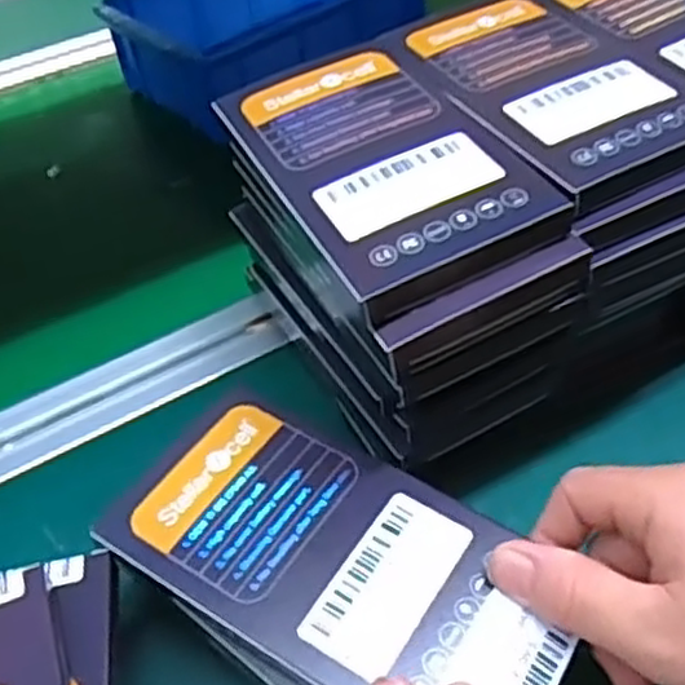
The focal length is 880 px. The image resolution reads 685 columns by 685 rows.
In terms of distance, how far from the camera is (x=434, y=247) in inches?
10.99

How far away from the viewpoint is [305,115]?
13.20 inches

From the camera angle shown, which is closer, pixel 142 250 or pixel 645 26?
pixel 645 26

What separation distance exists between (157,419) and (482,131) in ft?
0.64

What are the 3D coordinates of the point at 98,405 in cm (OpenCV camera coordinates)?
(-11.3, 2.9, 41.3)

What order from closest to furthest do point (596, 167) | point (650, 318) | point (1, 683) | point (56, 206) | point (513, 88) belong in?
point (1, 683) < point (596, 167) < point (513, 88) < point (650, 318) < point (56, 206)

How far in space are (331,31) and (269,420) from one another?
327mm

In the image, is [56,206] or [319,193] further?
[56,206]

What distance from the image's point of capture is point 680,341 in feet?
1.31

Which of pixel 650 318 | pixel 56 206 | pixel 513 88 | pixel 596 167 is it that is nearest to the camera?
pixel 596 167

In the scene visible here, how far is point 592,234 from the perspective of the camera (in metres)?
0.30

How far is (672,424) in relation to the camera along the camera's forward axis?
39.3cm

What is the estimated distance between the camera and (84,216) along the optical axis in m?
0.59

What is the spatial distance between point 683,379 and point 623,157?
0.479 ft

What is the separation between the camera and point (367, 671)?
0.862 ft

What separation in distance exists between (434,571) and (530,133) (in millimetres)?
157

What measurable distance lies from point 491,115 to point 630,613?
0.594ft

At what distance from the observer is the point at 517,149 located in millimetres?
309

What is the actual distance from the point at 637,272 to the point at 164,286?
368 mm

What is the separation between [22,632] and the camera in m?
0.26

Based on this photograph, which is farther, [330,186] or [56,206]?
[56,206]

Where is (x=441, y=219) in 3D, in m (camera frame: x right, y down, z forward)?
(0.032, -0.040, 0.284)

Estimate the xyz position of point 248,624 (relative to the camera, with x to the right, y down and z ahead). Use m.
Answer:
(-0.029, 0.087, 0.274)
